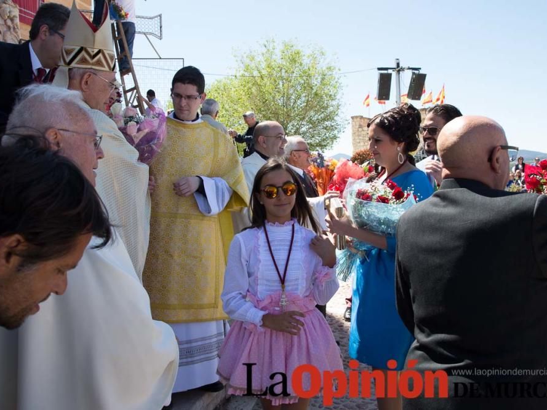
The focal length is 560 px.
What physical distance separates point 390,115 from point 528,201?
1.66 meters

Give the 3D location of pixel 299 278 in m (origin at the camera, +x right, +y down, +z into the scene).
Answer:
(0.15, 0.43, 3.32)

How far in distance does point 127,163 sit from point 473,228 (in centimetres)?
223

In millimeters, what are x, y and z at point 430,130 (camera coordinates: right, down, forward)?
(1234, -586, 4439)

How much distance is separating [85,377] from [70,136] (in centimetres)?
91

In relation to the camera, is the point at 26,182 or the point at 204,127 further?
the point at 204,127

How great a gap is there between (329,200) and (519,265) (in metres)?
1.74

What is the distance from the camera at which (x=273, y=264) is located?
3.29 metres

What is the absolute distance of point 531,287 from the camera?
2083 mm

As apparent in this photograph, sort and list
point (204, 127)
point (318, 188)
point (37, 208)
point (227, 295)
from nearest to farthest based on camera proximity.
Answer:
point (37, 208), point (227, 295), point (204, 127), point (318, 188)

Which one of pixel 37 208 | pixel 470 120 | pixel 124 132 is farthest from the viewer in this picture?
pixel 124 132

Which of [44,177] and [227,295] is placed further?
[227,295]

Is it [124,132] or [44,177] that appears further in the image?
[124,132]

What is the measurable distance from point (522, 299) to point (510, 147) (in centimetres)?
62

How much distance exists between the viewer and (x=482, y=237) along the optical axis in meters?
2.11

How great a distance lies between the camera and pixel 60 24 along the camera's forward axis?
12.3ft

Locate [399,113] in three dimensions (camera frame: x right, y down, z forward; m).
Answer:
(0.81, -0.59, 3.62)

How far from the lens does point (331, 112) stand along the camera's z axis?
33.7m

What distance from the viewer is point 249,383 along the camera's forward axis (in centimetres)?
308

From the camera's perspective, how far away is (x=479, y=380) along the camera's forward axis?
2.12 metres

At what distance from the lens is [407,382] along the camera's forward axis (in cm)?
237

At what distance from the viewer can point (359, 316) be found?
11.2ft

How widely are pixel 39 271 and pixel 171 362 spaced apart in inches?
34.1
